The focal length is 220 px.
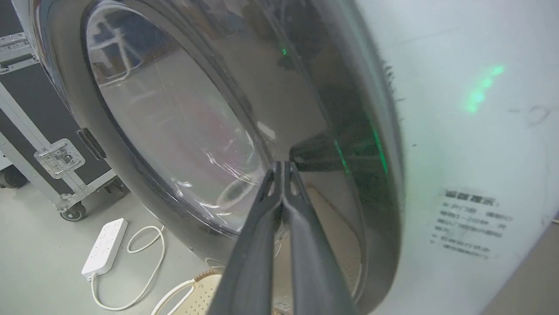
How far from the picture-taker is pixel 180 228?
38.6cm

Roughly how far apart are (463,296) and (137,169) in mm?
452

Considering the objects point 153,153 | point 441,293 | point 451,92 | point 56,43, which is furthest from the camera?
point 153,153

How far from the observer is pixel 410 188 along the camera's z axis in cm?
11.7

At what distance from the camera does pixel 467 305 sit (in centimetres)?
14.4

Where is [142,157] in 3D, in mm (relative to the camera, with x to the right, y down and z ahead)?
(-238, 2, 369)

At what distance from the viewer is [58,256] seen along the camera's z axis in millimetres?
839

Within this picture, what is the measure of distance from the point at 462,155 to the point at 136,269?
35.99 inches

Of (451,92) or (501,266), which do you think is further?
(501,266)

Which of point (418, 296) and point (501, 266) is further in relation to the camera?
point (418, 296)

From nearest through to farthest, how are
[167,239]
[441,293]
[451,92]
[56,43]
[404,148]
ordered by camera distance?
[451,92], [404,148], [441,293], [56,43], [167,239]

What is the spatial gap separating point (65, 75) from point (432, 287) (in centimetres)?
47.7

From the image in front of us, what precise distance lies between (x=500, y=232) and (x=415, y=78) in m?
0.090

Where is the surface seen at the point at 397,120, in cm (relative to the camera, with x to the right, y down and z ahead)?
(5.5, -1.6, 9.9)

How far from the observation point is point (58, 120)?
2.604ft

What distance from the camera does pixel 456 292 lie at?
0.467 feet

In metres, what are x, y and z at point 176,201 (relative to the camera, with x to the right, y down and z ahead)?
(-0.180, 0.080, 0.376)

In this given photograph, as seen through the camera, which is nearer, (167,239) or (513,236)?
(513,236)

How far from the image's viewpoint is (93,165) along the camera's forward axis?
3.008ft

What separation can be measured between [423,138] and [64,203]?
4.036 ft

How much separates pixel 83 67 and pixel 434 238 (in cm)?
41.4

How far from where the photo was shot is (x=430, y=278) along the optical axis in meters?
0.149

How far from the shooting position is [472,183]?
0.097 meters
